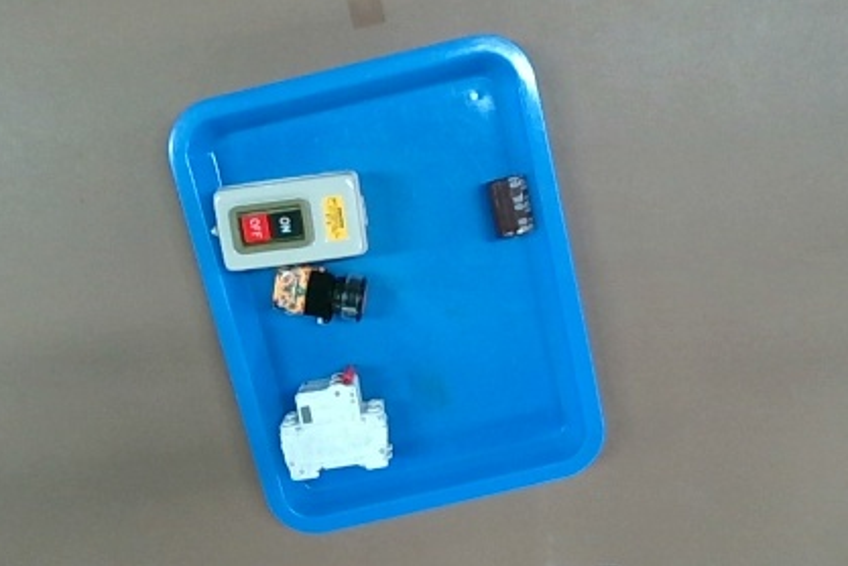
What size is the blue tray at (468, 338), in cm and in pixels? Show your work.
True span: about 32.9 cm
Edge pixels: (341, 69), (441, 503)
Span in the image = sqrt((441 - 341)^2 + (503 - 69)^2) = 445 px
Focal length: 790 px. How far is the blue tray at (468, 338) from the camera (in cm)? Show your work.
Distance from the camera = focal length * true span / span in the image = 790 * 32.9 / 445 = 58.4 cm
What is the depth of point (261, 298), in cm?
59.8
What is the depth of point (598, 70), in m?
0.577
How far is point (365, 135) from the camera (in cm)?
58.1
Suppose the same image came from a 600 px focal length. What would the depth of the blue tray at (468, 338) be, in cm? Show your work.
Distance from the camera = focal length * true span / span in the image = 600 * 32.9 / 445 = 44.4 cm
